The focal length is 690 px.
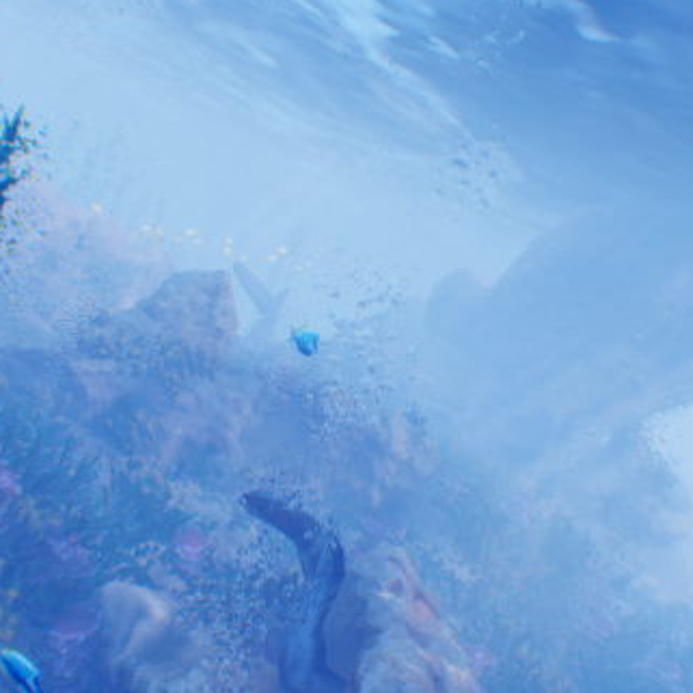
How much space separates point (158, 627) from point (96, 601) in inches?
43.7

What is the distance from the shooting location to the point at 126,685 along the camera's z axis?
856cm

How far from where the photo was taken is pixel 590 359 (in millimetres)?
27291

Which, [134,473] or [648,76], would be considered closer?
[134,473]

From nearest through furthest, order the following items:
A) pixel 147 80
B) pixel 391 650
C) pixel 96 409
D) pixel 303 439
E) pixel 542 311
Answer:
pixel 391 650 → pixel 96 409 → pixel 303 439 → pixel 542 311 → pixel 147 80

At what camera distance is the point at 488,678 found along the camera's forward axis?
12944 millimetres

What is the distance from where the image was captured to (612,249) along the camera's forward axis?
27.0m

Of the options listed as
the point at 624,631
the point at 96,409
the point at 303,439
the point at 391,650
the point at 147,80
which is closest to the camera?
the point at 391,650

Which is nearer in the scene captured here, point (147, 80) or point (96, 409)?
point (96, 409)

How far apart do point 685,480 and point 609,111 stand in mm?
26142

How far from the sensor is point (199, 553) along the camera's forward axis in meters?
12.5

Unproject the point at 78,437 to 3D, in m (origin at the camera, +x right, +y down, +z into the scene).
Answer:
(-5.35, 1.83, 13.88)

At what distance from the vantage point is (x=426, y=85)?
75.8 feet

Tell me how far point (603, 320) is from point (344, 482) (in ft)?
51.9

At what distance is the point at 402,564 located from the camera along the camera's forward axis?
1108cm

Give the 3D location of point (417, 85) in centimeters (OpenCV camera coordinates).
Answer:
(243, -884, 2352)

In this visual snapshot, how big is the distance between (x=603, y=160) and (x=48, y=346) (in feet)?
58.4

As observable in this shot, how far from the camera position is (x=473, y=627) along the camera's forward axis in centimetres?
1408

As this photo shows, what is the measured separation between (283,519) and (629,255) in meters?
21.1

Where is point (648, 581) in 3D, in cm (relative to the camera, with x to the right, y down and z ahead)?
(1047, 816, 2369)

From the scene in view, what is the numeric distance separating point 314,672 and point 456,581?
727 cm

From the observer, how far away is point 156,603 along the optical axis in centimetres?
1075

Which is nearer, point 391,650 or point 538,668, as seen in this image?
point 391,650
